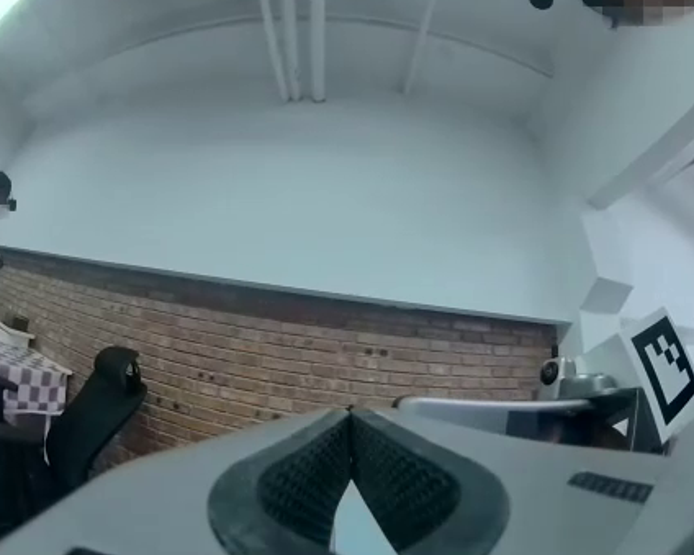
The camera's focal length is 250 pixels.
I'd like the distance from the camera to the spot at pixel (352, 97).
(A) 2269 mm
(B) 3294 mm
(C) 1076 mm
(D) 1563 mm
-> (D)
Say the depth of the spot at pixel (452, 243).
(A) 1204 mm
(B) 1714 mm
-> (A)
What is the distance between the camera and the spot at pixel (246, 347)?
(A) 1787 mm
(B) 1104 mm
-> (B)
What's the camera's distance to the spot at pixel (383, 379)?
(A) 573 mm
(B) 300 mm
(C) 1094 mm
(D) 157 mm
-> (C)
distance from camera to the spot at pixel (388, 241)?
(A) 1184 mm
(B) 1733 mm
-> (A)
